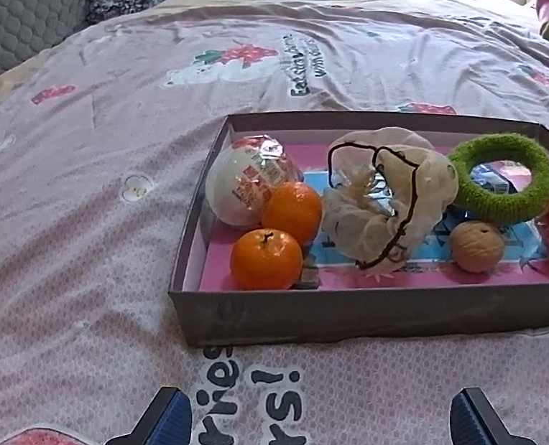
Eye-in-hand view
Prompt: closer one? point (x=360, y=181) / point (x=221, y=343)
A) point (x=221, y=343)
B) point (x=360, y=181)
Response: A

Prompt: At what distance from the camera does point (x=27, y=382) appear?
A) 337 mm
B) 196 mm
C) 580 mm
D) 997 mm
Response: B

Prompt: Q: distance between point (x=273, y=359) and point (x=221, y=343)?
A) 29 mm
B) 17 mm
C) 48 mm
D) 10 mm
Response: A

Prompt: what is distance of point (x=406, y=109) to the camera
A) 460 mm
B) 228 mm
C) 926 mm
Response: A

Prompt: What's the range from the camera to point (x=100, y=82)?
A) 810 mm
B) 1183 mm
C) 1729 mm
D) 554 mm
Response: D

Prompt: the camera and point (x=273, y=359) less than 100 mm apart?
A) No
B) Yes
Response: A

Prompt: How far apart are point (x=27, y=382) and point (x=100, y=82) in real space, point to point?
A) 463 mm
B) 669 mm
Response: A

